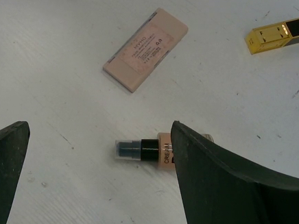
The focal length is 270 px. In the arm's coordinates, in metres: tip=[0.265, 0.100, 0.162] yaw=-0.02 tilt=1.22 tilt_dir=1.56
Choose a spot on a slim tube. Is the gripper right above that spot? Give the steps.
Slim tube: pixel (151, 150)
Spot straight below the gripper: (109, 159)
Error right in the image ~ 0.042 m
Error up in the image ~ 0.005 m
Image right, in the arm's axes = (cos(yaw), sin(yaw)) = (cos(-0.02), sin(-0.02)) = (1.000, -0.020)
Image up, in the arm's axes = (-sin(yaw), cos(yaw)) = (0.020, 1.000)
Move = error right * image right + error up * image up = 0.042 * (1.000, -0.020) + 0.005 * (0.020, 1.000) = (0.042, 0.004) m
New position = tip + move = (0.265, 0.100) + (0.042, 0.004) = (0.307, 0.104) m
Length of the move = sqrt(0.042**2 + 0.004**2) = 0.042 m
Lined up (within 0.02 m)? 0.042 >= 0.02, so no
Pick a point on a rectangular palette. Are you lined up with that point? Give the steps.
Rectangular palette: pixel (145, 49)
Spot straight below the gripper: (109, 159)
Error right in the image ~ 0.041 m
Error up in the image ~ 0.124 m
Image right, in the arm's axes = (cos(yaw), sin(yaw)) = (cos(-0.02), sin(-0.02)) = (1.000, -0.020)
Image up, in the arm's axes = (-sin(yaw), cos(yaw)) = (0.020, 1.000)
Move = error right * image right + error up * image up = 0.041 * (1.000, -0.020) + 0.124 * (0.020, 1.000) = (0.043, 0.123) m
New position = tip + move = (0.265, 0.100) + (0.043, 0.123) = (0.308, 0.223) m
Length of the move = sqrt(0.043**2 + 0.123**2) = 0.130 m
Lined up (within 0.02 m)? 0.130 >= 0.02, so no
